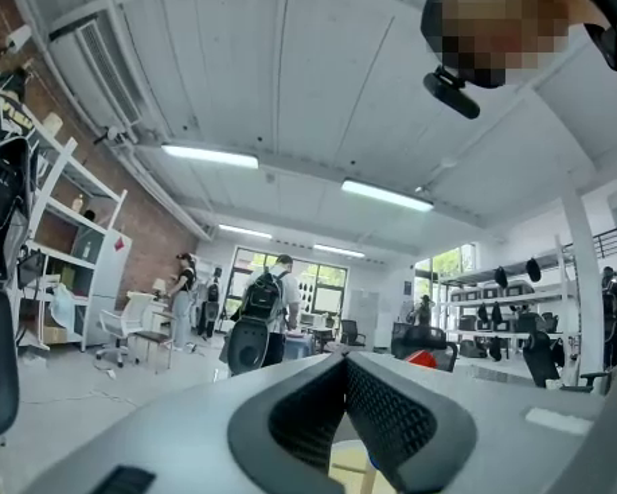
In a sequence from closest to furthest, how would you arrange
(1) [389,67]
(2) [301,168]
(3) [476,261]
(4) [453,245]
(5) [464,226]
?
1. (1) [389,67]
2. (2) [301,168]
3. (5) [464,226]
4. (4) [453,245]
5. (3) [476,261]

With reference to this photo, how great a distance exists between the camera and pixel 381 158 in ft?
7.31

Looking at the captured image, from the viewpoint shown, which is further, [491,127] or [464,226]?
[464,226]

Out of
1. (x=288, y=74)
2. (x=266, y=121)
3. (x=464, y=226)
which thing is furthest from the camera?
(x=464, y=226)

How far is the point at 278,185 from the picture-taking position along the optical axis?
10.806 ft

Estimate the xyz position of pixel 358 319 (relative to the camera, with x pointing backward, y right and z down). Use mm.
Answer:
(-5462, 1376, 2088)

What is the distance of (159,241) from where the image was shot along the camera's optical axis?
4.18 metres

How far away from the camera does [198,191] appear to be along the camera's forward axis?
4037mm

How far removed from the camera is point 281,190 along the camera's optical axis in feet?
11.27

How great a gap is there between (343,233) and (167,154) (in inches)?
146.10

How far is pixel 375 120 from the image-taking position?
69.18 inches

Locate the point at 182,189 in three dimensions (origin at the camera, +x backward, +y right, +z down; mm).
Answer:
(-4024, -2704, -1207)

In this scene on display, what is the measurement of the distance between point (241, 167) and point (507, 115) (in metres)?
3.40

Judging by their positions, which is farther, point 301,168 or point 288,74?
point 301,168

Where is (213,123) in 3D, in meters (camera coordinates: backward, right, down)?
(-2.230, -1.211, -1.496)

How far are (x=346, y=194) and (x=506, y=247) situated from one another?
729.6cm

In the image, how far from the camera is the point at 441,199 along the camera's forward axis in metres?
2.61

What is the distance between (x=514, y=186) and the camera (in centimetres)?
180.5

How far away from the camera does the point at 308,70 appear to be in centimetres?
144.9

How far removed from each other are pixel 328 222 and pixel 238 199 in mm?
1903

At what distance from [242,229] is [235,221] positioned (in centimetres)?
28.9

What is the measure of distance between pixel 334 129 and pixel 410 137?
0.83 metres
